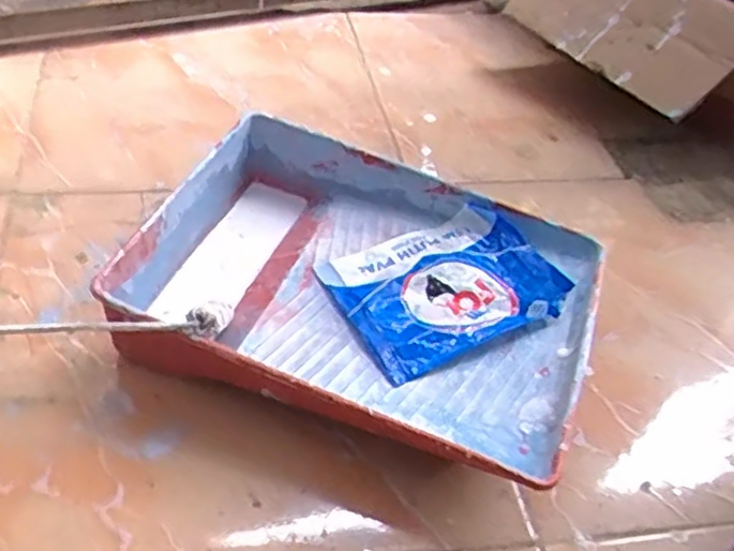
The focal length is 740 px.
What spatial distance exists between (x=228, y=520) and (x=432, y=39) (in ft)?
2.519

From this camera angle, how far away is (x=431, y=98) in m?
0.958

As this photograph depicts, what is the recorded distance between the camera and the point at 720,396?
0.639m

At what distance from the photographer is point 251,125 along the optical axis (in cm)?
72.8

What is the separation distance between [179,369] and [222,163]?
0.224 metres

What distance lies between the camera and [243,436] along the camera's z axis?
553mm

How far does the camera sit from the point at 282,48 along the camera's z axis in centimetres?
99.8

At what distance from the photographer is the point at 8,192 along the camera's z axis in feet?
2.372

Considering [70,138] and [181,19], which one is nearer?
[70,138]

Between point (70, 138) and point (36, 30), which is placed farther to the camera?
point (36, 30)

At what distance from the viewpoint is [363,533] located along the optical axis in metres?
0.522

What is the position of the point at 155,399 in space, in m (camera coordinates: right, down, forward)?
(-0.165, 0.097, 0.569)

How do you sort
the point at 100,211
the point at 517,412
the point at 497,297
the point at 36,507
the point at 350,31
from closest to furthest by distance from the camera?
the point at 36,507 < the point at 517,412 < the point at 497,297 < the point at 100,211 < the point at 350,31

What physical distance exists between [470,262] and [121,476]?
0.345m

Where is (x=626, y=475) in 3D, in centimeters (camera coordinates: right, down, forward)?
(19.7, 15.3, 58.0)

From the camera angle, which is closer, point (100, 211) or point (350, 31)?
point (100, 211)

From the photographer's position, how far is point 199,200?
0.680 m

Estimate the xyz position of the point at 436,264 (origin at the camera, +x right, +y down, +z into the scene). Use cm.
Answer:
(6.2, -1.0, 66.7)

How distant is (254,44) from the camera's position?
101.6 centimetres

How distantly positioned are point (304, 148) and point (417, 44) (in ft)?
1.303

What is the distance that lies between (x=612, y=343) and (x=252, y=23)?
68.2 cm

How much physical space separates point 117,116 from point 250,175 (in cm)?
20.4

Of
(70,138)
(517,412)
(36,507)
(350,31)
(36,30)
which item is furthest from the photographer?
(350,31)
